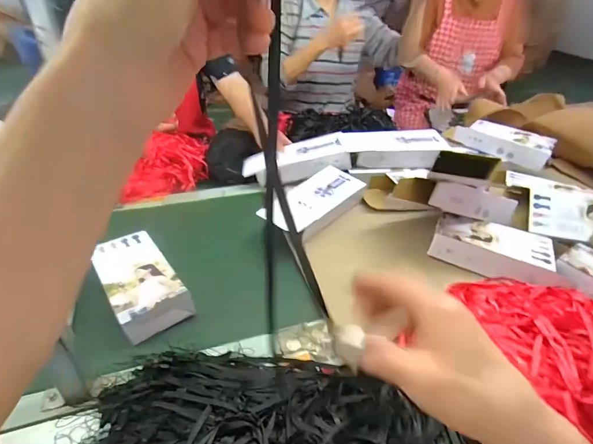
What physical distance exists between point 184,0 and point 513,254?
2.106ft

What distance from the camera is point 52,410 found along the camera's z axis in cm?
42.1

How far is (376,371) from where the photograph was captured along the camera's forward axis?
0.658 ft

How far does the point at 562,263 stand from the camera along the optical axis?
606 millimetres

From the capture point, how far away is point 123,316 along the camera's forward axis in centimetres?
47.0

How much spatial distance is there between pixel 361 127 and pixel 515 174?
0.432 metres

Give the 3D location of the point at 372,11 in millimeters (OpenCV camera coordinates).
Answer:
(246, -689, 1156)

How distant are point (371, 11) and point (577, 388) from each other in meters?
1.159

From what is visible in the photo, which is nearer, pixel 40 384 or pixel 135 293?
pixel 40 384

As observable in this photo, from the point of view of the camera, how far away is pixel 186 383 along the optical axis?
1.389ft

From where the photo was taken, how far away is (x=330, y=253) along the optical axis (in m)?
0.776

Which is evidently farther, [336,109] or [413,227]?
[336,109]

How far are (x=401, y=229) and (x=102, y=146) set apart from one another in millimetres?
655

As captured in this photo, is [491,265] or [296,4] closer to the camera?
[491,265]

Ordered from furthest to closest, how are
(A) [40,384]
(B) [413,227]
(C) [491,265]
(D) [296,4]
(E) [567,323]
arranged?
(D) [296,4], (B) [413,227], (C) [491,265], (E) [567,323], (A) [40,384]

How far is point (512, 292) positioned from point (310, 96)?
0.960 m

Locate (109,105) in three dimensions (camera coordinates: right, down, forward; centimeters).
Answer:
(-8.0, -5.0, 14.8)

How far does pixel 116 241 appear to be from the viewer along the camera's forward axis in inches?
23.74

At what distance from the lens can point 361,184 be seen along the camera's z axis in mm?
778

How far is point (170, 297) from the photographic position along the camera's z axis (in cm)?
50.2

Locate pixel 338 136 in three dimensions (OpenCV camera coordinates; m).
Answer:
(0.103, -0.212, 0.878)

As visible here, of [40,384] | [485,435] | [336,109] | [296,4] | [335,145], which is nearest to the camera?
[485,435]

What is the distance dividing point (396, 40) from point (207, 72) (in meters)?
0.630
